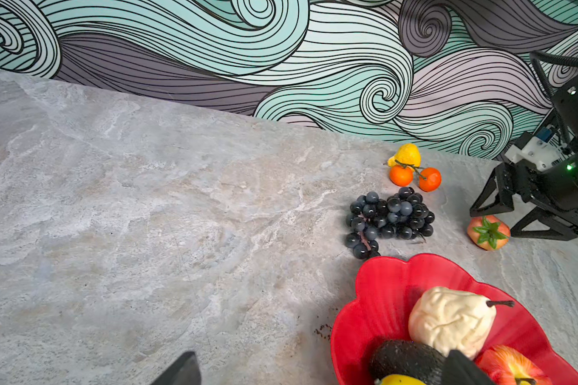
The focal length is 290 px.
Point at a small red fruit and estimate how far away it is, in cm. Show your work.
Position in the image: (489, 232)
Edges: (478, 246), (497, 219)
Size in pixels = √((497 - 478)² + (246 - 219)²) = 33 px
Real size ≈ 5.0 cm
Distance from the camera = focal length · real size / size in pixels = 290 · 5.0 / 33 = 43.9 cm
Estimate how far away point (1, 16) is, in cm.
43.2
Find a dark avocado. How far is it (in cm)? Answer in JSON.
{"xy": [413, 359], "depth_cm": 24.2}
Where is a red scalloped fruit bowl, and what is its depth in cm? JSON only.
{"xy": [393, 281], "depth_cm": 31.9}
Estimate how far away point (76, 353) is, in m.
0.22
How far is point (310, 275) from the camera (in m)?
0.34
